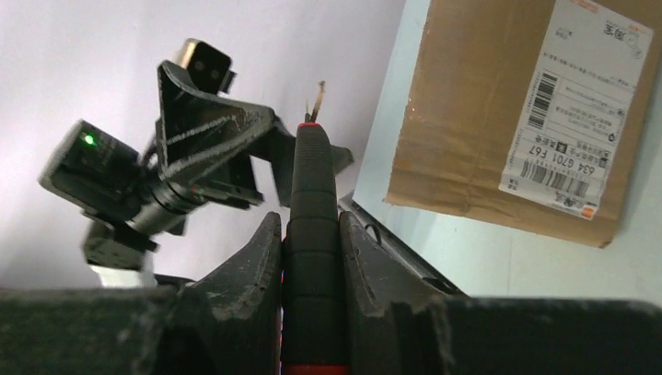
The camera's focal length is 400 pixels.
In terms of distance to the camera, between point x=98, y=147 and the box located at x=482, y=91 the larger belongs to point x=98, y=147.
In terms of distance to the camera, between the red-and-black utility knife located at x=312, y=174 and point x=239, y=246 the larger belongs to point x=239, y=246.
In terms of distance to the camera, between point x=277, y=179 and point x=404, y=176 the larger belongs to point x=277, y=179.
In terms of distance to the camera, between point x=261, y=254 and point x=382, y=36 the larger belongs to point x=382, y=36.
A string stretched from the box located at x=482, y=91 to the red-and-black utility knife located at x=312, y=174 would measure 5.6 inches.
